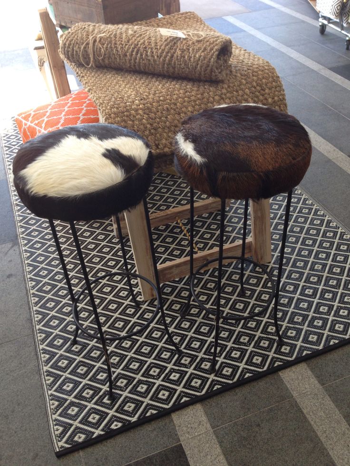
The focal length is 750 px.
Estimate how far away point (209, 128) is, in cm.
210.2
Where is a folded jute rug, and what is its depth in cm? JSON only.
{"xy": [173, 93], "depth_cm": 247.5}
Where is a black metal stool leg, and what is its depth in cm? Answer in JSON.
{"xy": [93, 307], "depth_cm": 222.0}
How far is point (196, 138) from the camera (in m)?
2.074
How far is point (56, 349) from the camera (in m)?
2.521
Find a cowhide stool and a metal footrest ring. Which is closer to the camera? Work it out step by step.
Cowhide stool: pixel (89, 195), depth ~ 196.6 cm
Metal footrest ring: pixel (119, 337), depth ~ 234.8 cm
Comparison: 196.6 < 234.8
Closer: cowhide stool
